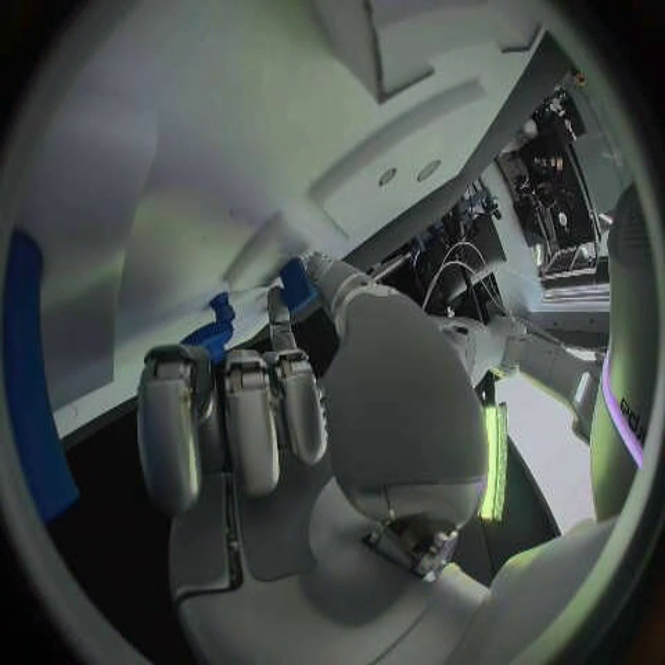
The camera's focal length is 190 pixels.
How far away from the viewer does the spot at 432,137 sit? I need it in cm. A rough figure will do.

8 cm

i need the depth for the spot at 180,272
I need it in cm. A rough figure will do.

7 cm

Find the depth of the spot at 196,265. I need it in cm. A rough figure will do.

7 cm

